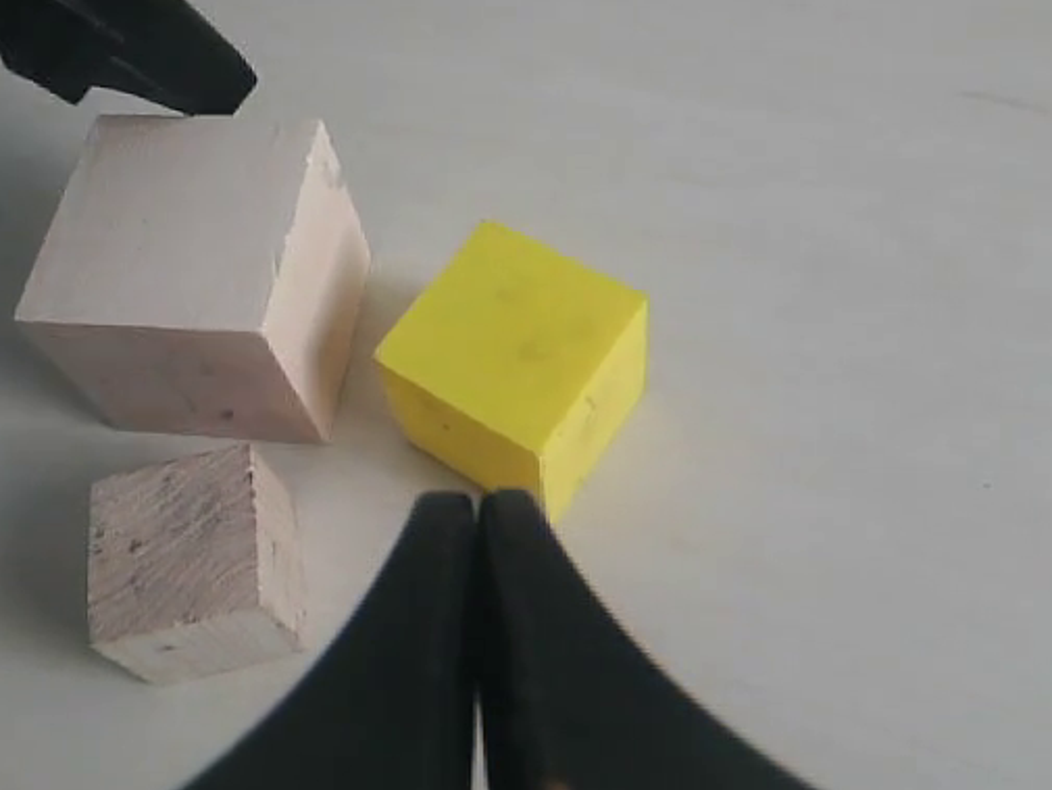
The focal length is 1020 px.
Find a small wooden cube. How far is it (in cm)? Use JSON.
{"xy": [196, 286], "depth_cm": 30.1}
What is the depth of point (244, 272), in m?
0.30
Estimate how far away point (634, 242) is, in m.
0.39
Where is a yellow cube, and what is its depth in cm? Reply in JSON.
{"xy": [515, 363], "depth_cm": 29.9}
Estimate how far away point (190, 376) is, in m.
0.32
